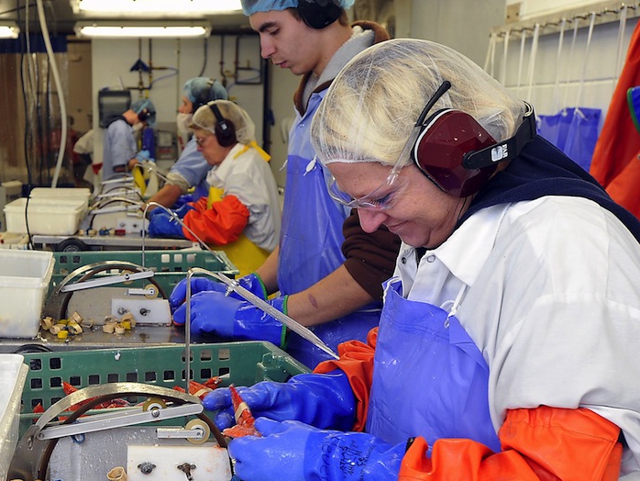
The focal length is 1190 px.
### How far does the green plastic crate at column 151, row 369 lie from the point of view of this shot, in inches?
107 inches

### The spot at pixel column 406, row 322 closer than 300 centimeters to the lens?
yes

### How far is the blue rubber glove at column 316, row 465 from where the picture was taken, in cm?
186 centimeters

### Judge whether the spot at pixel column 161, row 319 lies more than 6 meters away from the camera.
no

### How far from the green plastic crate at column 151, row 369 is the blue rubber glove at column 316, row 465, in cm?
94 centimeters

